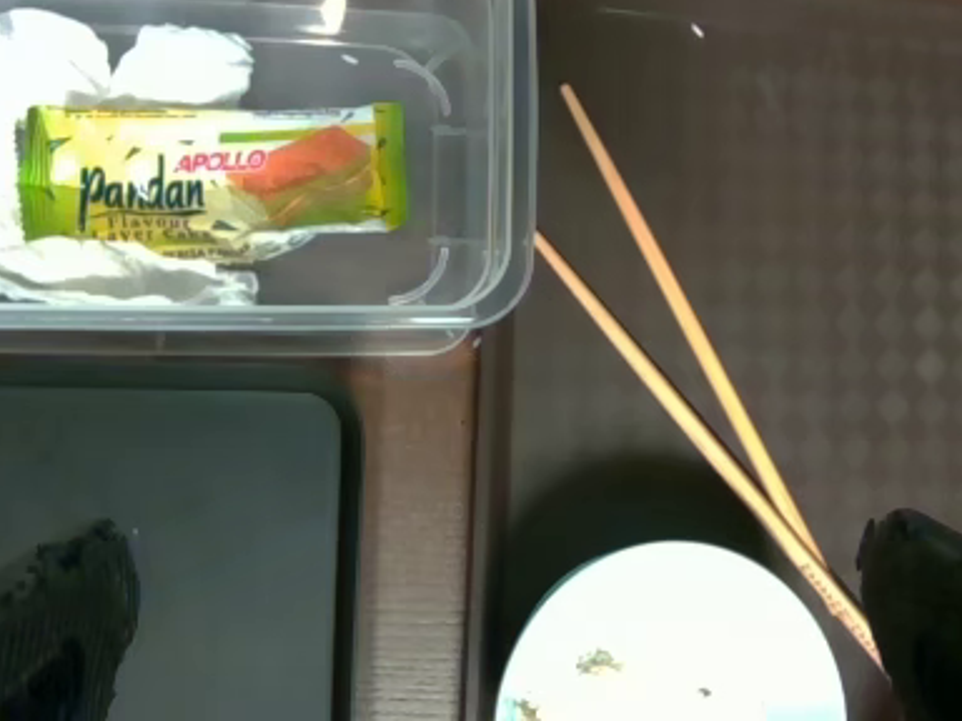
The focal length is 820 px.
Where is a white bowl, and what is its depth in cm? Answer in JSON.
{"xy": [672, 634], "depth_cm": 30.4}
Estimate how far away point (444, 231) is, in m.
0.326
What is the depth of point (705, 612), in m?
0.298
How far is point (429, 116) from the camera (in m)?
0.331
